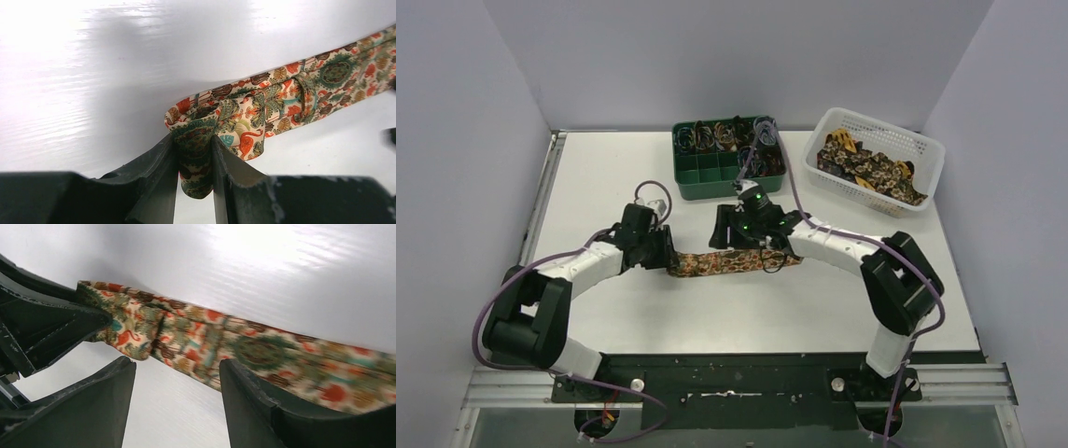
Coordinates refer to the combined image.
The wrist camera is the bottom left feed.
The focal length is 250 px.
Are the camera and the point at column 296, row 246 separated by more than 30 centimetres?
No
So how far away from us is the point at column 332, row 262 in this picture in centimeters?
16.7
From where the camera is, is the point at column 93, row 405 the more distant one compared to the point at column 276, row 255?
No
